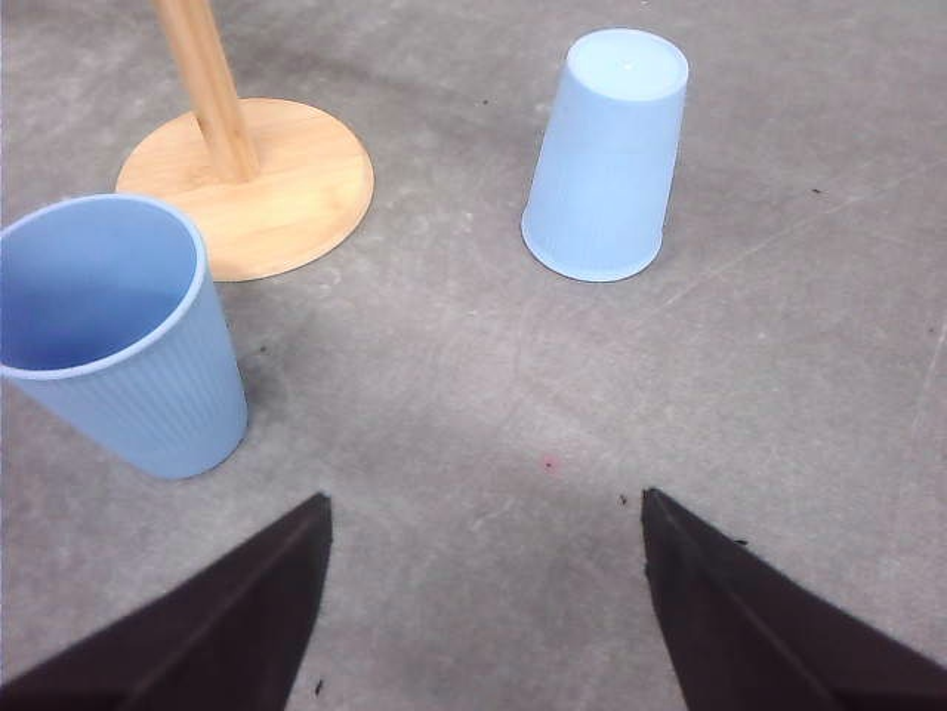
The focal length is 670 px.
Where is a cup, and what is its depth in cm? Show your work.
Pixel: (77, 304)
Opposite edges: (73, 200), (145, 471)
Size in pixels = √((145 - 73)² + (471 - 200)²) = 280 px
Actual size ≈ 11.3 cm
Depth = focal length × actual size / size in pixels = 670 × 11.3 / 280 = 27.0 cm
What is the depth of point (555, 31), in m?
0.516
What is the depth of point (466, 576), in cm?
28.3
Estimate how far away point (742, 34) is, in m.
0.521
